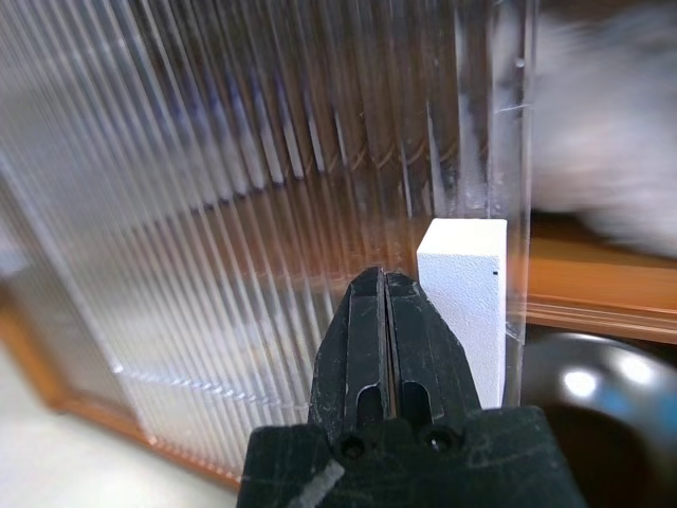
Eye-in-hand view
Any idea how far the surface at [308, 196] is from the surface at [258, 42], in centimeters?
Approx. 5.9 centimeters
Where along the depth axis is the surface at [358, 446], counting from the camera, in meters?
Approx. 0.064 meters
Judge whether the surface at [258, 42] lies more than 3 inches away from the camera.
Yes
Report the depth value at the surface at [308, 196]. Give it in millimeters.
Approx. 163 millimeters
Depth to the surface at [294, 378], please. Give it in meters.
Approx. 0.222 meters
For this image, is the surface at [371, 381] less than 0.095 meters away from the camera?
Yes
